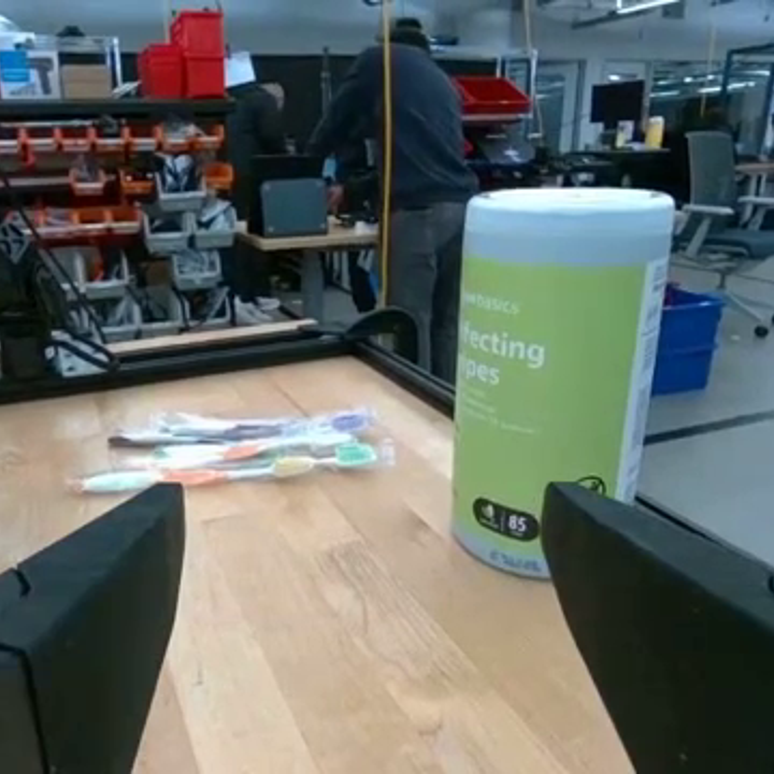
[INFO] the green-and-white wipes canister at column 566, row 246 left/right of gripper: right
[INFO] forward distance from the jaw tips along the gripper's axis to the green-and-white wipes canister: 0.244 m
